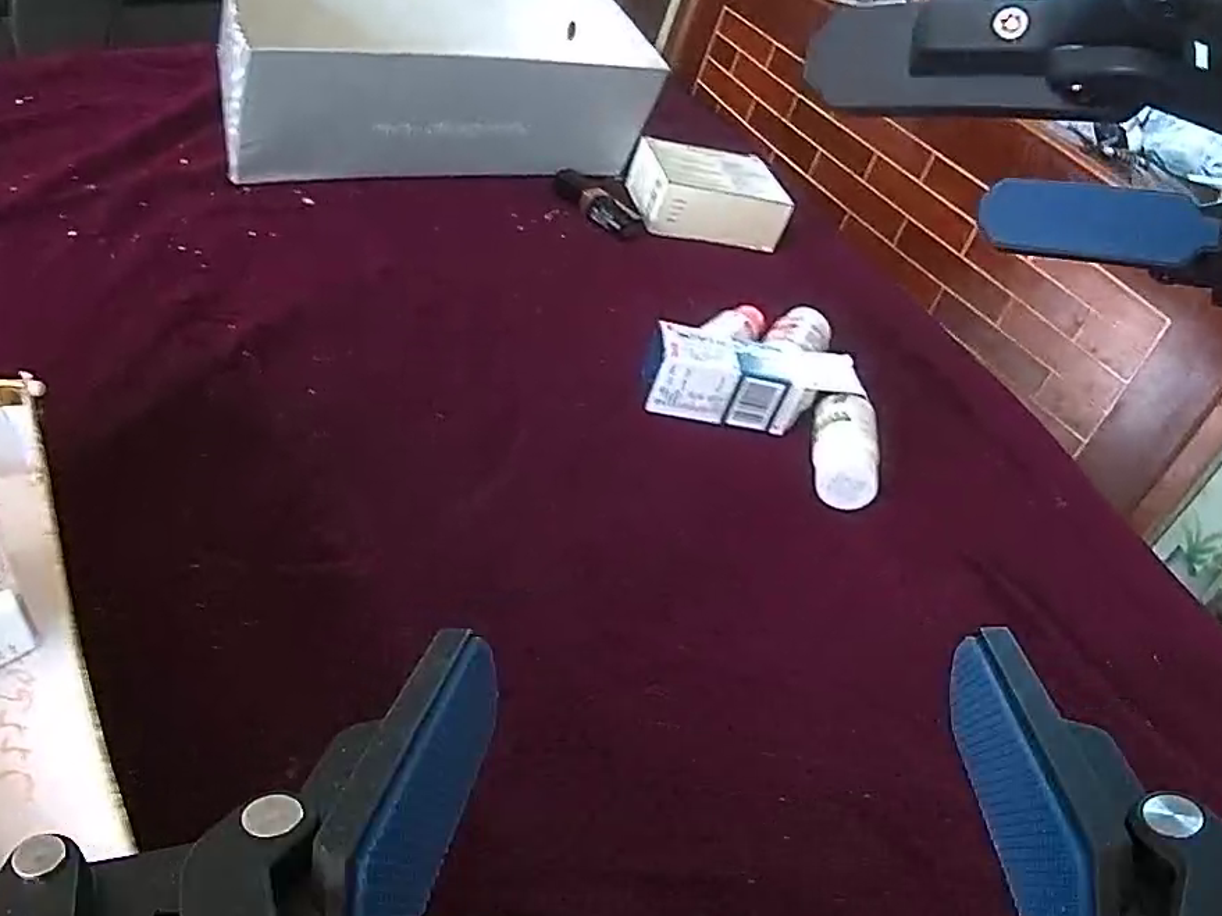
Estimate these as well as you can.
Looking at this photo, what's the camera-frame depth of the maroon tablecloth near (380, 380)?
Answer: 37.4 centimeters
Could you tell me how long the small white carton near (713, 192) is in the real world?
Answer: 12.1 centimeters
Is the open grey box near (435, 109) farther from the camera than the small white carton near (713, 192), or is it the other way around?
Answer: the small white carton
